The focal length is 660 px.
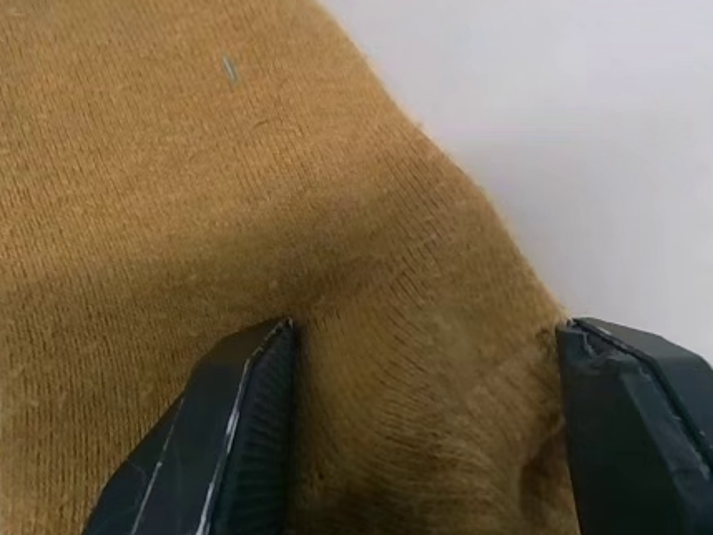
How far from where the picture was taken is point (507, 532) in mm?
81

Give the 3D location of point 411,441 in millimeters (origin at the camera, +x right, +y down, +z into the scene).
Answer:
(7, 22, 84)

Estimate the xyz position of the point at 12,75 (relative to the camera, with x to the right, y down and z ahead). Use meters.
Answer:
(-0.056, -0.031, 0.107)

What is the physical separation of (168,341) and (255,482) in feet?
0.101

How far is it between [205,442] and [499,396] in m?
0.042

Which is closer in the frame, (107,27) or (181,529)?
(181,529)

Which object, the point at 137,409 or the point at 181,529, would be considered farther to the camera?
the point at 137,409

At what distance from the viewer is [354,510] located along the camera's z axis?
82mm

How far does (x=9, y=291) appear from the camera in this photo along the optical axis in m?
0.092

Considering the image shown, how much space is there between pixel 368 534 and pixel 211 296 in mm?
40

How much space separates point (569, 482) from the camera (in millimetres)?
88

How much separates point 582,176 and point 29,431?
0.346 ft

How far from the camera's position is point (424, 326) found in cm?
9.2

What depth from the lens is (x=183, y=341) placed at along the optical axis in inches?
3.70

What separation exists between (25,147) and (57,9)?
30 mm

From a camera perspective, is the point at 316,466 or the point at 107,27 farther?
the point at 107,27

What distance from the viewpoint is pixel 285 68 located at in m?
0.113

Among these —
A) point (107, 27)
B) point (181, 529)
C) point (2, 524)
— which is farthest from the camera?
point (107, 27)

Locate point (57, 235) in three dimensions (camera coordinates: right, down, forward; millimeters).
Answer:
(-44, -5, 96)

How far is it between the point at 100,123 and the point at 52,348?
1.49 inches

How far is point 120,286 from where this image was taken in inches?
3.70

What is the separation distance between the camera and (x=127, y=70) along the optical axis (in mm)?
112

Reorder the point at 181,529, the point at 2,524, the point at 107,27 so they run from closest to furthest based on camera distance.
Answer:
1. the point at 181,529
2. the point at 2,524
3. the point at 107,27
